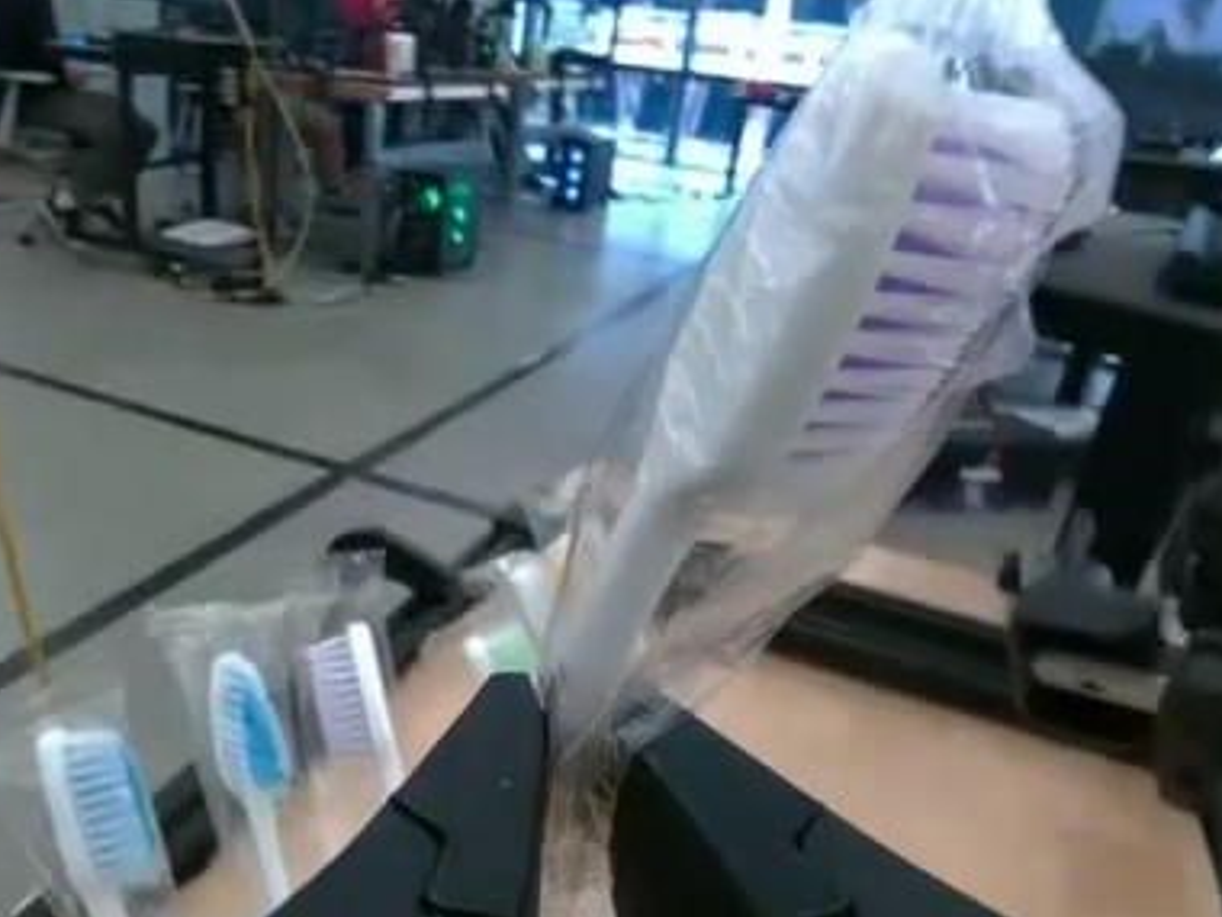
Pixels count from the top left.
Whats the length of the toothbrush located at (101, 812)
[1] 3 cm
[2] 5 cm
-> [1] 3 cm
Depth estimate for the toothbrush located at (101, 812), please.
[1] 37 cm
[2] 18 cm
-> [2] 18 cm
